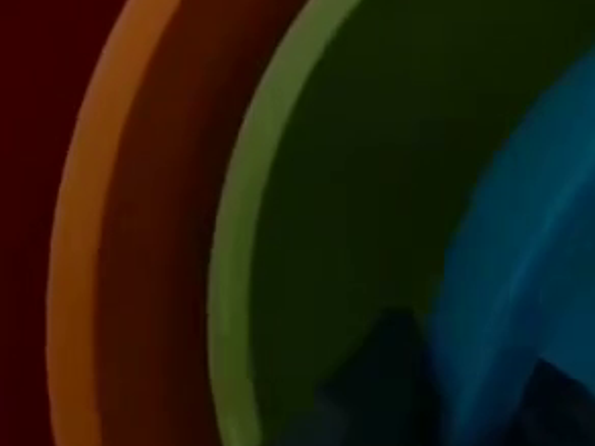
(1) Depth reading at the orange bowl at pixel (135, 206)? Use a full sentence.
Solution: The orange bowl at pixel (135, 206) sits 10.9 cm from the camera.
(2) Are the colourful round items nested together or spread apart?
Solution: They are nested one inside another.
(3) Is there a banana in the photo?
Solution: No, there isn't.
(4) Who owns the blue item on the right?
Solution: The photo can't tell us who owns the blue item.
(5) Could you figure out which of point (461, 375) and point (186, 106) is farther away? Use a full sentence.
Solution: As for point (461, 375) and point (186, 106), the farther away is point (186, 106).
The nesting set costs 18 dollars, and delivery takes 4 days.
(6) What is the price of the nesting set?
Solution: 18 dollars
